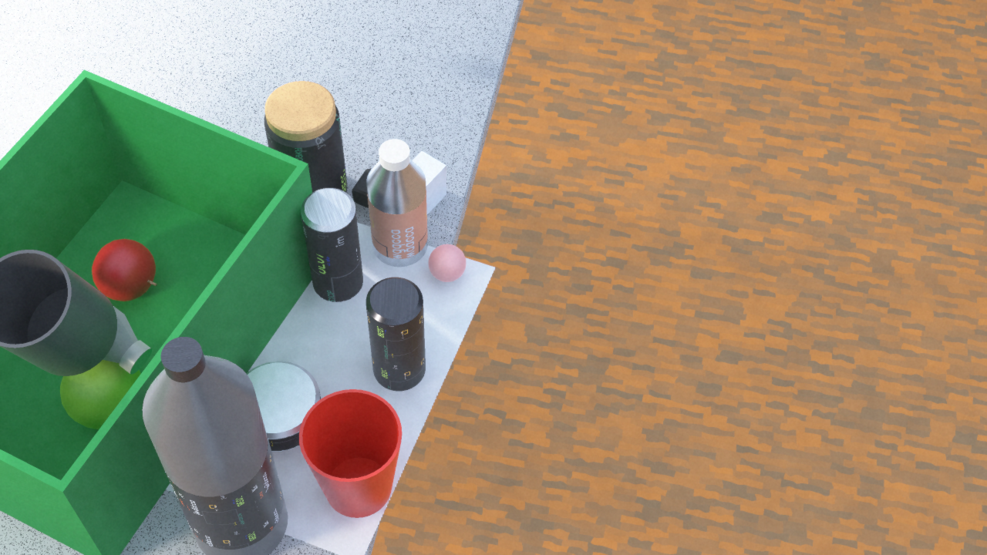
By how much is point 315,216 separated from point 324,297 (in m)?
0.127

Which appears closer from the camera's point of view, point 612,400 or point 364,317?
point 364,317

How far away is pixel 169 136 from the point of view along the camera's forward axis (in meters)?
1.283

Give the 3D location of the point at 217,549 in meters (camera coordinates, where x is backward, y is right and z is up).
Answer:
(-1.139, -0.246, -0.243)

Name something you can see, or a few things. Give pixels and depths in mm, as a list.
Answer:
- cup (352, 449): 1217 mm
- jar (308, 131): 1276 mm

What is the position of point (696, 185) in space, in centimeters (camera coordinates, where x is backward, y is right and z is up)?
(-253.6, 40.5, 18.4)

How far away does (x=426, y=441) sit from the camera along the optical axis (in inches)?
86.99

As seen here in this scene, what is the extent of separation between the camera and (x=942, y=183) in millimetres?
2554

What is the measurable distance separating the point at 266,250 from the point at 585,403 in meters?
1.146

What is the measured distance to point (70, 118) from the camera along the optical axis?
127.3cm

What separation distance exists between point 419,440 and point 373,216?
3.187 ft

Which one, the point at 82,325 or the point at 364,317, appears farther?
the point at 364,317

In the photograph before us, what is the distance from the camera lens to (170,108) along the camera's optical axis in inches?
49.19

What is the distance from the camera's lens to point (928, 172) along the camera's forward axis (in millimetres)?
2570

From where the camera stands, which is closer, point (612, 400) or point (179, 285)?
point (179, 285)

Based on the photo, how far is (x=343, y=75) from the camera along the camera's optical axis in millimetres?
1508

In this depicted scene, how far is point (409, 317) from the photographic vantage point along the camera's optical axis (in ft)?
3.829

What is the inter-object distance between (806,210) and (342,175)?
1379 millimetres
